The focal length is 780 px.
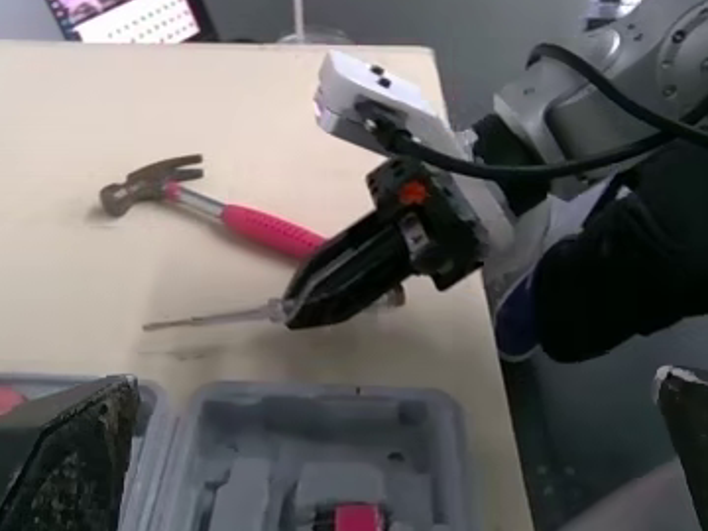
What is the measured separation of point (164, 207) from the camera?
489 mm

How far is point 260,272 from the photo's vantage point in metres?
0.43

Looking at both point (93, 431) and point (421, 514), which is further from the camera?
point (421, 514)

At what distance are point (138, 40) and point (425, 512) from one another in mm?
909

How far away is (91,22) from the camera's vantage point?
97.3 cm

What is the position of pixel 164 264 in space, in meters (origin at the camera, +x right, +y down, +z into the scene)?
(-0.107, 0.000, 0.439)

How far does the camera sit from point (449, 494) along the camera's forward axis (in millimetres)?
284

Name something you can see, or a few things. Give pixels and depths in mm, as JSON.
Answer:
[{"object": "hammer", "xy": [213, 207], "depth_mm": 471}]

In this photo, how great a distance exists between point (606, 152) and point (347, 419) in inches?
6.01

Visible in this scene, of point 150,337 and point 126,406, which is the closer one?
point 126,406

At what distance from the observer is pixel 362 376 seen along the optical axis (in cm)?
35.9

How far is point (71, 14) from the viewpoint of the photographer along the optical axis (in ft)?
3.11

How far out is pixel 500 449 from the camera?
32.2 cm

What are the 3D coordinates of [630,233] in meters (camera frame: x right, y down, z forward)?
(0.326, -0.037, 0.927)

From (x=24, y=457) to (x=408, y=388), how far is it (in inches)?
10.49

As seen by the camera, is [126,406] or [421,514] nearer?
[126,406]

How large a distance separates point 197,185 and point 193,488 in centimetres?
26.2

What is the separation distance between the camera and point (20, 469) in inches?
2.63
